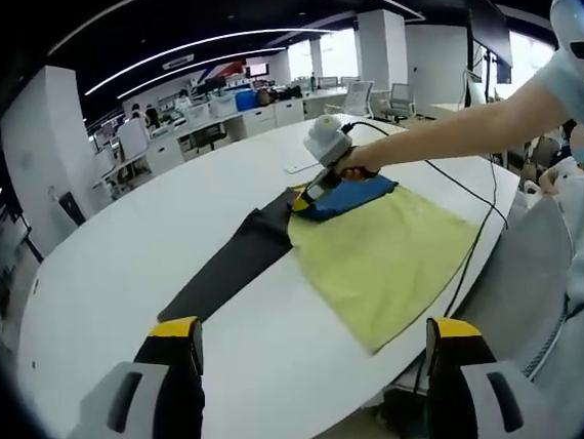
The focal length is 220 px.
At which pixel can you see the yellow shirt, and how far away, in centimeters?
(385, 256), 35.2 centimeters

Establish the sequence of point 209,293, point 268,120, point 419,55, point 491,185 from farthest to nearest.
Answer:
1. point 419,55
2. point 268,120
3. point 491,185
4. point 209,293

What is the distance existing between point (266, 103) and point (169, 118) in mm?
3413

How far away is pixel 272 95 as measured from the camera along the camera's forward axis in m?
2.382

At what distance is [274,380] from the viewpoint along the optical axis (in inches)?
8.80

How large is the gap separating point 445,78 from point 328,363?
5.357 m

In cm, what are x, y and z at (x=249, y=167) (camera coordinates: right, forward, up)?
(-15.9, 77.7, 19.1)

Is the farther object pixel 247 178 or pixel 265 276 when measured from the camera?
pixel 247 178

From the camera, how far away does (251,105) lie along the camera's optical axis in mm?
2326

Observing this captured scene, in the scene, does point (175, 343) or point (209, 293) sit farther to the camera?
point (209, 293)

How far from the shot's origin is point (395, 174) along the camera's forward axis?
0.578m

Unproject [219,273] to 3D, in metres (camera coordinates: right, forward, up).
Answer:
(-0.140, 0.391, -0.101)

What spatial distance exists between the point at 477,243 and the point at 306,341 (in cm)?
38.7

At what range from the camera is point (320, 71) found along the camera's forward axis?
5.617m

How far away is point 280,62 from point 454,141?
25.218 feet

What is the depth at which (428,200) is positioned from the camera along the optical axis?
1.494 feet

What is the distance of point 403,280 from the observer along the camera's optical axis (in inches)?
12.06

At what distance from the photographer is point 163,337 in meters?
0.078
